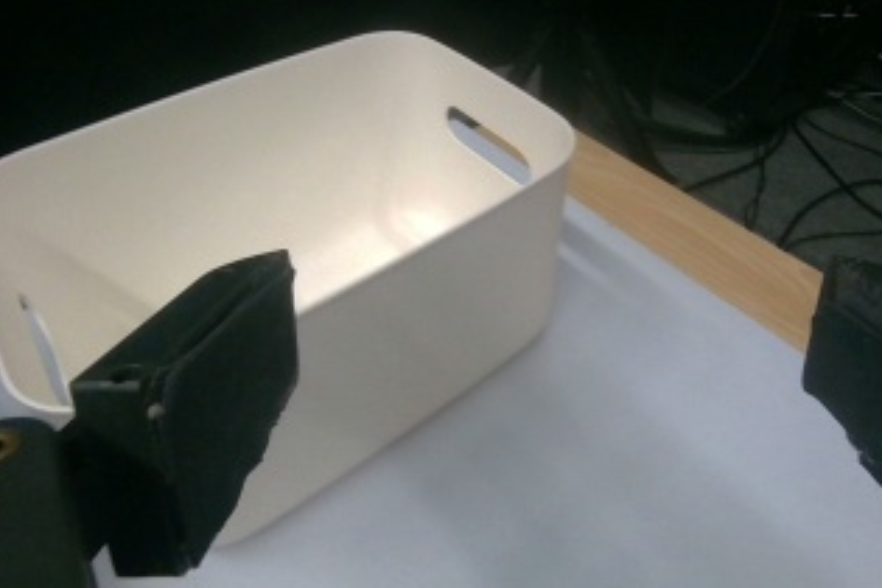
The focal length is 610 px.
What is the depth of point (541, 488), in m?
0.33
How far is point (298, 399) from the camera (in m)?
0.25
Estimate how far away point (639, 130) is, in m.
1.51
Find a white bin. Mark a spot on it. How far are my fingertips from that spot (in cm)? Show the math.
Where the fingertips would meet: at (536, 286), depth ≈ 11.2 cm
White bin: at (306, 158), depth ≈ 40.4 cm
Ahead = object depth − fingertip depth = 40.4 − 11.2 = 29.2 cm
Right of the fingertips ≈ -13.0 cm
Down from the fingertips ≈ -6.8 cm
Total distance = √(ahead² + right² + down²) = √(29.2² + (-13.0)² + (-6.8)²) = 32.7 cm
